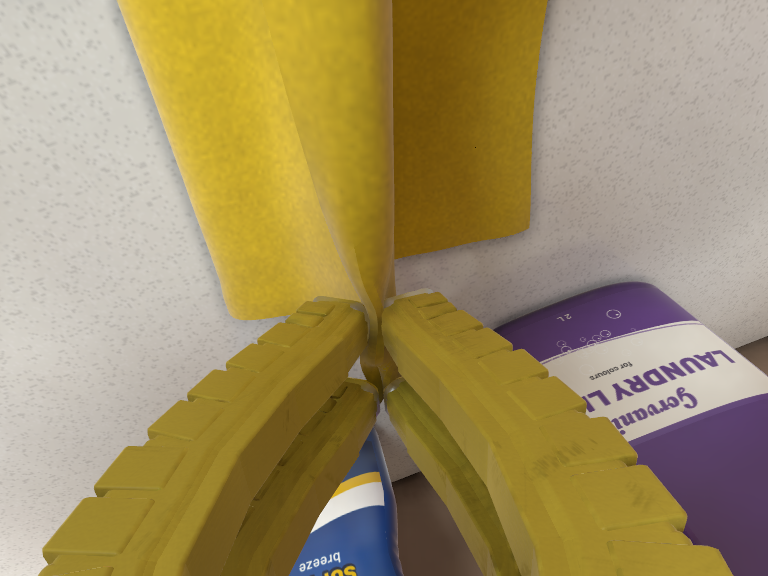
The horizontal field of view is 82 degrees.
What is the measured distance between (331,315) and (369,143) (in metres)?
0.049

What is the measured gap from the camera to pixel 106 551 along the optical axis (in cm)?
6.5

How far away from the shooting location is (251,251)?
19.5 centimetres

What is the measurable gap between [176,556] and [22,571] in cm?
40.7

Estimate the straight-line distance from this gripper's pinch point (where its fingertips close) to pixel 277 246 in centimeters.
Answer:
7.8

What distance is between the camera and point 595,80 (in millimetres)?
217

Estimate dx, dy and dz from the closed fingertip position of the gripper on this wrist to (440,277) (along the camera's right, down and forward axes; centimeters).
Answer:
(3.6, -2.9, 12.2)

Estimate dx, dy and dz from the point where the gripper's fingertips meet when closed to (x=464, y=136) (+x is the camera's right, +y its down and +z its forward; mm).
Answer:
(41, -96, 69)

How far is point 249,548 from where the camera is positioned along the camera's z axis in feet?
0.319

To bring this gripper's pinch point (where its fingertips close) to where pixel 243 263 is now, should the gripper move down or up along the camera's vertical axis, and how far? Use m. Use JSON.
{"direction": "up", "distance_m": 0.034}

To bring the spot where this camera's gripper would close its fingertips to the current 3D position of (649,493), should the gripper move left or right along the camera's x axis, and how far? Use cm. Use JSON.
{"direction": "right", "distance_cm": 4.2}

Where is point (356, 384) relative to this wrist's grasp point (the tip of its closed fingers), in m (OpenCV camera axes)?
(-0.007, 0.009, 0.001)

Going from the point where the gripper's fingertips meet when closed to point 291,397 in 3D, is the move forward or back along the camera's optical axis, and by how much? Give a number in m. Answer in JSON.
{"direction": "back", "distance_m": 0.045}

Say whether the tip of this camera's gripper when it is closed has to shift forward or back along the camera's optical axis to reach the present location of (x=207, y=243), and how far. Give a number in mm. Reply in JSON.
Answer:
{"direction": "forward", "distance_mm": 55}

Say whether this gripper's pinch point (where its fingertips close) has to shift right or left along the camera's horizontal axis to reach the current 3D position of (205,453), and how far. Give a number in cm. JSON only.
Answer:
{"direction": "left", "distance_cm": 3.1}

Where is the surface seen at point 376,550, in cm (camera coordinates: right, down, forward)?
(-0.4, 14.7, 24.9)

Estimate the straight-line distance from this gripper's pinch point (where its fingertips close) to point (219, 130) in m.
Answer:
0.102

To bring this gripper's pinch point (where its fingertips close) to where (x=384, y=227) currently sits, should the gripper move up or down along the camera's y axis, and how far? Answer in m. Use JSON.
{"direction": "up", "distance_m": 0.039}

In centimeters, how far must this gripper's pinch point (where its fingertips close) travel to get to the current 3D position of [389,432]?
22.0

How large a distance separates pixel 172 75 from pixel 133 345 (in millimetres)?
153
